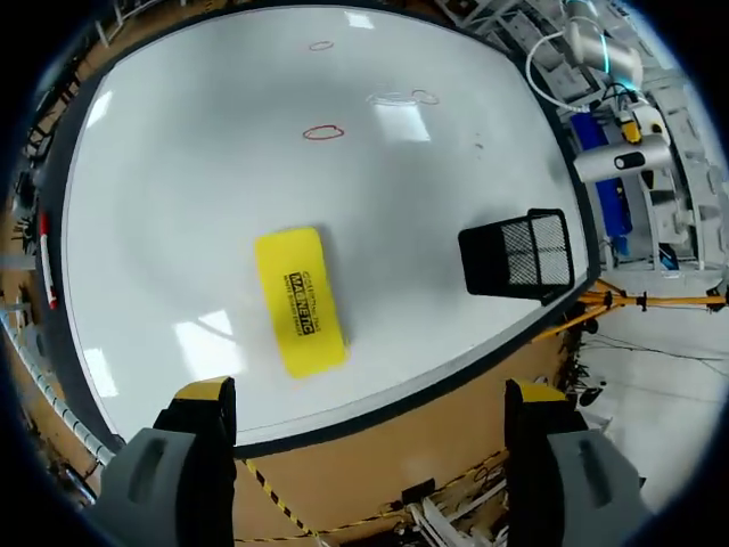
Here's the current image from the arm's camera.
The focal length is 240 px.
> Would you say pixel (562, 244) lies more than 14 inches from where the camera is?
No
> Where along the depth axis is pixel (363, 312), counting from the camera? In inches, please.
About 8 inches
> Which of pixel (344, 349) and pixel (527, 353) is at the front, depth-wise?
Pixel (344, 349)
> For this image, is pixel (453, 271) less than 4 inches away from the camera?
No
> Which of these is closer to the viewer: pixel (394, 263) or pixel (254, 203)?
Pixel (254, 203)
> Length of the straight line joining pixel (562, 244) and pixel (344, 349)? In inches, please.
About 9 inches
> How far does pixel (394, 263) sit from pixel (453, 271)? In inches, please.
About 3 inches
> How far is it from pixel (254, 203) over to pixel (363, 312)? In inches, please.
About 5 inches
